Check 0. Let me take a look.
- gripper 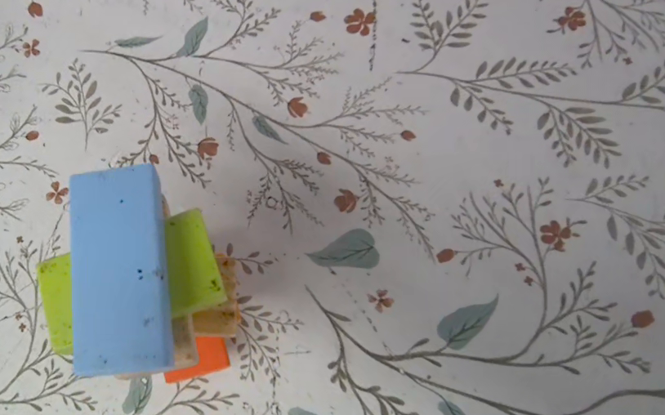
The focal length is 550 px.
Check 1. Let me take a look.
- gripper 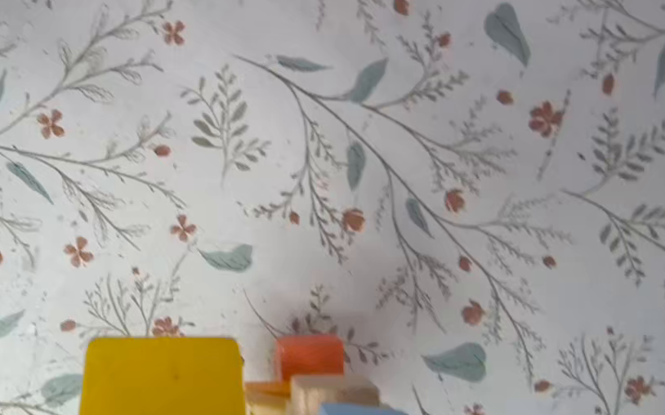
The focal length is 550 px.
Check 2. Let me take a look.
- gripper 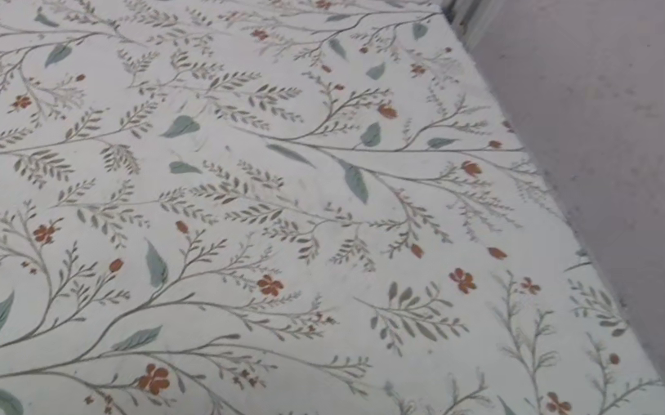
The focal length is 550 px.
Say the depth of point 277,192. 0.381 meters.
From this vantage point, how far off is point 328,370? 0.312 meters.
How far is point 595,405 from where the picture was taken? 0.363 meters.
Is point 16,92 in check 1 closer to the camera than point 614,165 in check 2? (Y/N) Y.
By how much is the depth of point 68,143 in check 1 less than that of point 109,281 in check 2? 0.039 meters.
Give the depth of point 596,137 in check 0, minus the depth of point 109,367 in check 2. 0.065 meters.
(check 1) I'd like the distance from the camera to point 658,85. 0.350 meters.
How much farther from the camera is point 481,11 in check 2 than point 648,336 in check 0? 0.350 meters.
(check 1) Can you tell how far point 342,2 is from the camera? 0.295 meters.
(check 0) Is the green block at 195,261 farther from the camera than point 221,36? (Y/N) N.
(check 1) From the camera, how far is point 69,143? 0.252 meters.
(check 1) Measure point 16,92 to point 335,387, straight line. 0.197 meters.
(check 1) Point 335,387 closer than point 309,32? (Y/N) Y.
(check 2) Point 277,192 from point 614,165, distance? 0.278 meters.
